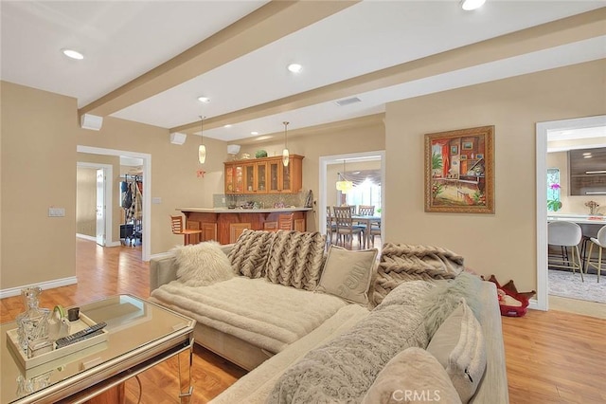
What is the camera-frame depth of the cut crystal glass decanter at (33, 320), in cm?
132.2
